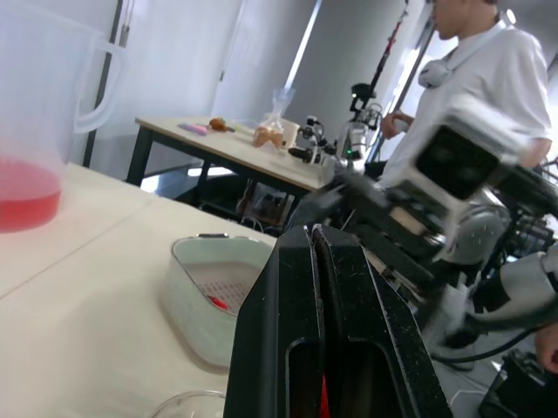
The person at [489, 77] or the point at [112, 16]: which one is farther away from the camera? The point at [112, 16].
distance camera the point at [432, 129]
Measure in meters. ~0.186 m.
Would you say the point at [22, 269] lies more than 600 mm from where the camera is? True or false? False.
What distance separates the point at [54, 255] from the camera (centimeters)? ~41.5 cm.
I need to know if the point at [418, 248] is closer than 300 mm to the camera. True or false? True.
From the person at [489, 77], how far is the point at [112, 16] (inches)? ~45.8 in.
